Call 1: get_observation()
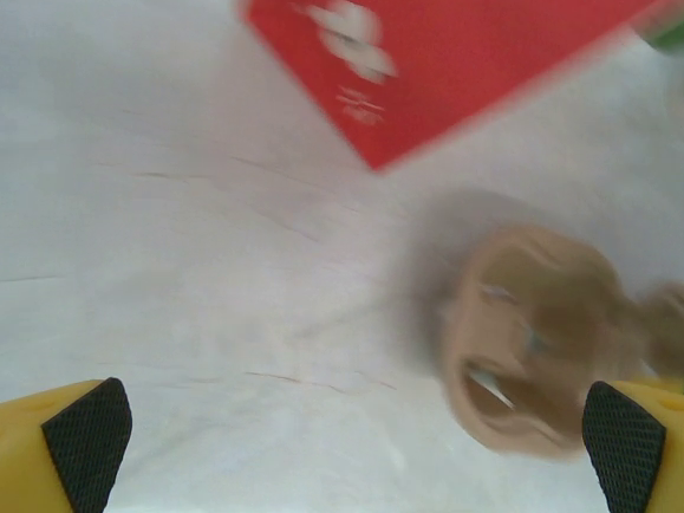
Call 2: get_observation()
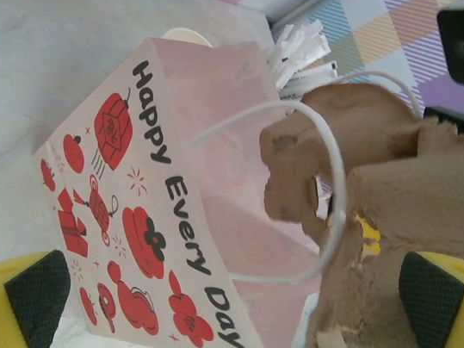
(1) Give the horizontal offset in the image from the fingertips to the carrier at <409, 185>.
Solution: Right: 6.5 centimetres
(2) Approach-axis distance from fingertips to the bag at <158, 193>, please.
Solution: Approximately 11.7 centimetres
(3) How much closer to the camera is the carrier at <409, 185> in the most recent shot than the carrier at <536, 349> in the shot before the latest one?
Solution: 14.2 centimetres
